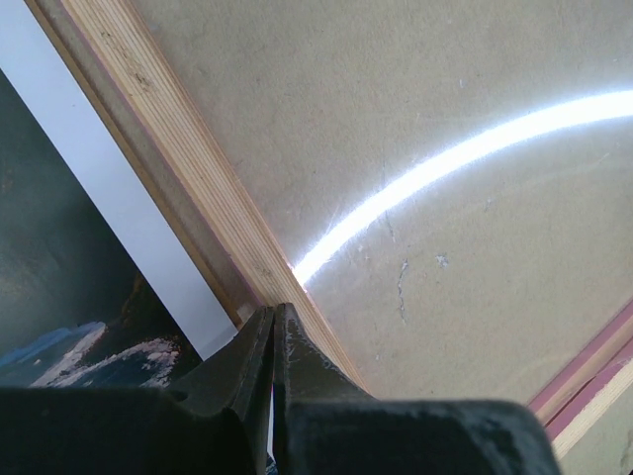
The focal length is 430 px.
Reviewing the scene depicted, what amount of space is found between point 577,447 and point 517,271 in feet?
0.436

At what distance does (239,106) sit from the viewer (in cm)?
15.3

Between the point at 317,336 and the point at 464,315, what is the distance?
0.281ft

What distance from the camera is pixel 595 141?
0.235 meters

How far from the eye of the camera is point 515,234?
0.220 meters

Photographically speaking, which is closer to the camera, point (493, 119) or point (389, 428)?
point (389, 428)

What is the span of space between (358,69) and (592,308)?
0.655 ft

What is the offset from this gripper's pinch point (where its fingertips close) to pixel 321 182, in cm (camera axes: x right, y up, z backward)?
(1.6, 4.8, -2.3)

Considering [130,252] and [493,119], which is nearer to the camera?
[130,252]

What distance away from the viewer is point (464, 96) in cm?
19.5

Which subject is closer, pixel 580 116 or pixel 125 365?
pixel 125 365

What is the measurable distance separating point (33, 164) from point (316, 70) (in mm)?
104

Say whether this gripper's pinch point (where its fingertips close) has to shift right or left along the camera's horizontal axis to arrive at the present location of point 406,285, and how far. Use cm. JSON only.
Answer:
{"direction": "right", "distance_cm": 5.5}

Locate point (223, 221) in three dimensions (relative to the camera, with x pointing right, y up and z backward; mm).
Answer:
(-31, 5, -141)

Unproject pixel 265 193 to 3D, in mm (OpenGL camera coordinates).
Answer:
(-20, 17, -162)

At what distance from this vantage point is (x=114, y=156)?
13.0cm

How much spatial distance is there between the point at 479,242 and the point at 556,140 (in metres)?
0.070

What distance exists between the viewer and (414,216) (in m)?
0.192

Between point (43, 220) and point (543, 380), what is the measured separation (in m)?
0.259

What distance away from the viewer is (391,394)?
0.200 meters

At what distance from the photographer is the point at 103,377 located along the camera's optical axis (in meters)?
0.142

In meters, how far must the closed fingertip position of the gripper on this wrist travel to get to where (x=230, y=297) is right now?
0.018

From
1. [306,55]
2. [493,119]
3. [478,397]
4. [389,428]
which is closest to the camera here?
[389,428]

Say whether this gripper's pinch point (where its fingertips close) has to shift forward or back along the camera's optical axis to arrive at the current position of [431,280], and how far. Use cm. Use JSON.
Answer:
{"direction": "forward", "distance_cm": 5.4}

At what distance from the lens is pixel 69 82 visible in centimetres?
12.3

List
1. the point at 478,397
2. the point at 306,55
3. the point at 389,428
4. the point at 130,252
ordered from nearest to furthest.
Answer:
the point at 389,428 → the point at 130,252 → the point at 306,55 → the point at 478,397

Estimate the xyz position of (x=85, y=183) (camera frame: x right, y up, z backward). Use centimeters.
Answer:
(-7.2, 1.7, -12.8)
